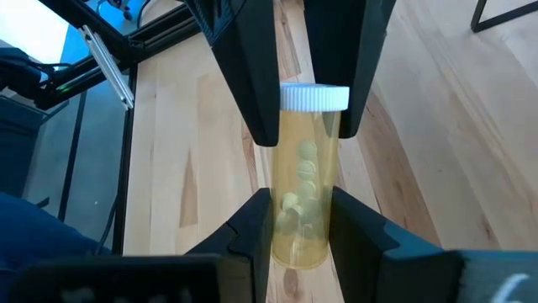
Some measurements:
Judging by the image, how wide do you think the pale yellow bottle seen at 313,102 is? Measure in m. No need to be exact. Leave out the unit.
0.02

Work out how long the pale yellow bottle seen at 313,102 is. Measure in m. No need to be exact. Leave out the unit.
0.06

